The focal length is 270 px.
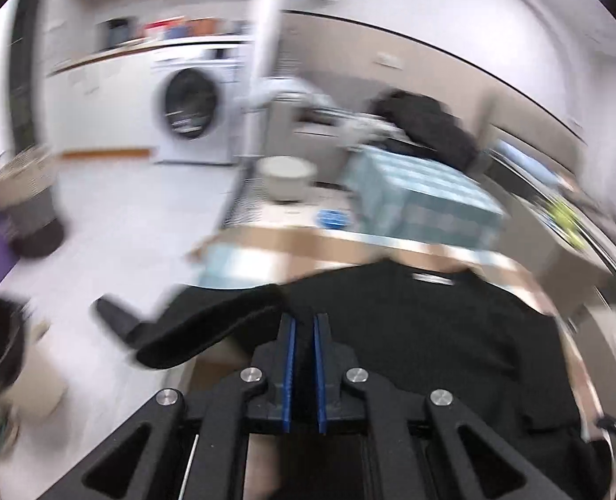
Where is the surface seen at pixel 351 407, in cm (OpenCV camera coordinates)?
(1.3, 4.7, 7.2)

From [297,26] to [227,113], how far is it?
113.0cm

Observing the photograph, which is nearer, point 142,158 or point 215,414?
point 215,414

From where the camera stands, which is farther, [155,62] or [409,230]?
[155,62]

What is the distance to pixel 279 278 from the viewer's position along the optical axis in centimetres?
39.7

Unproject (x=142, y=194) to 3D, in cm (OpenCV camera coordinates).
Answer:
(-104.7, -35.7, 149.9)

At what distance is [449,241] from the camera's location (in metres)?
1.207

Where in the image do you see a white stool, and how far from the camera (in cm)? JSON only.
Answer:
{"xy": [288, 176], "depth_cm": 143.0}

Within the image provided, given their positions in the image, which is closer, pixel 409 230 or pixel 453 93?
pixel 409 230

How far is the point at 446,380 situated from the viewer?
10.86 inches

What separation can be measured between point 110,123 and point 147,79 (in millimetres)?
535

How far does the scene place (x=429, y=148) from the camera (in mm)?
1592

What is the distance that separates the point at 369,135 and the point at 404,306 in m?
1.408

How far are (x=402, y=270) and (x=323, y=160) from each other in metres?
1.378

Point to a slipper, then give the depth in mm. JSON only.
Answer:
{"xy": [117, 318], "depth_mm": 761}

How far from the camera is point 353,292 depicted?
371 millimetres

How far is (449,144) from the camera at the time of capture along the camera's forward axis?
5.239ft

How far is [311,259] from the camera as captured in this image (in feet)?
1.461

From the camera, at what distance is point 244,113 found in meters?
1.495
